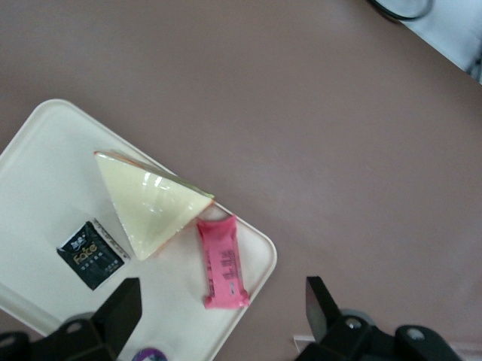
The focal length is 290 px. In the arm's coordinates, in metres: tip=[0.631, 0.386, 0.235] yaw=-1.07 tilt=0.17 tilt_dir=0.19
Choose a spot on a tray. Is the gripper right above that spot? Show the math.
Tray: pixel (46, 150)
Spot straight below the gripper: (229, 228)
Gap right in the image ≈ -0.247 m
Gap up in the image ≈ 0.108 m
Image right, in the arm's axes = (cos(yaw), sin(yaw)) = (cos(-1.07), sin(-1.07)) = (0.480, -0.877)
Image up, in the arm's axes = (-sin(yaw), cos(yaw)) = (0.877, 0.480)
Move = gap right × image right + gap up × image up = -0.247 × (0.480, -0.877) + 0.108 × (0.877, 0.480) = (-0.024, 0.268) m
Target = tip + move = (0.631, 0.386) + (-0.024, 0.268) = (0.607, 0.654) m
Length of the move = √((-0.024)² + 0.268²) = 0.269 m
Lined up (within 0.02 m)? 0.269 ≥ 0.02, so no
